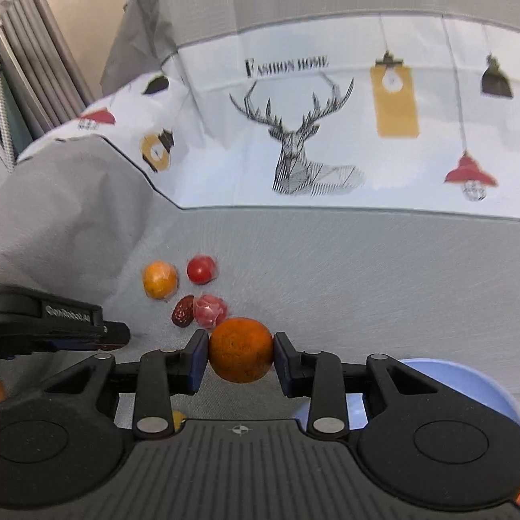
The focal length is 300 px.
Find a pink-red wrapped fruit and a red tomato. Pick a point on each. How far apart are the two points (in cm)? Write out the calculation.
Pink-red wrapped fruit: pixel (209, 309), depth: about 26.3 cm
Red tomato: pixel (201, 269), depth: about 30.5 cm
Difference across the image: about 3.8 cm
Depth difference = 30.5 - 26.3 = 4.2 cm
Distance = sqrt(difference across the image^2 + depth difference^2) = sqrt(3.8^2 + 4.2^2) = 5.7 cm
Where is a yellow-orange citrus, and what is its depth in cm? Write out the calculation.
Location: (160, 279)
Edges: (160, 261), (160, 299)
Apparent span = 299 - 261 = 38 px
Physical span: about 4.1 cm
Depth = focal length * physical span / apparent span = 300 * 4.1 / 38 = 32.4 cm
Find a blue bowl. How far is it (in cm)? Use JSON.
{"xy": [484, 384], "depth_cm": 14.4}
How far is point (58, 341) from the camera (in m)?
0.156
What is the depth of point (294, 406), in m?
0.207
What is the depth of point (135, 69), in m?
0.522
